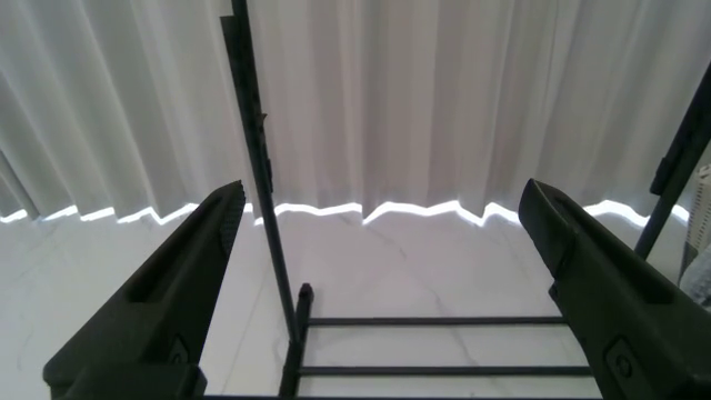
Could you check if the spot at pixel <82, 249> is closer to the camera than 230 cm? Yes or no?
Answer: Yes.
Would you say the spot at pixel <620, 322> sits under 8 cm away from the camera? Yes or no?
Answer: No.
Distance of the spot at pixel <231, 170> relative to the spot at pixel <82, 249>?
Answer: About 59 cm.
What's the distance from my viewpoint to the spot at pixel <330, 172>?
Answer: About 136 cm.
From this vantage point, how far off is the spot at pixel <141, 18>?
Answer: About 109 cm.
How far into the scene is the spot at pixel <231, 170>, counting from the camera?
Answer: About 136 cm.
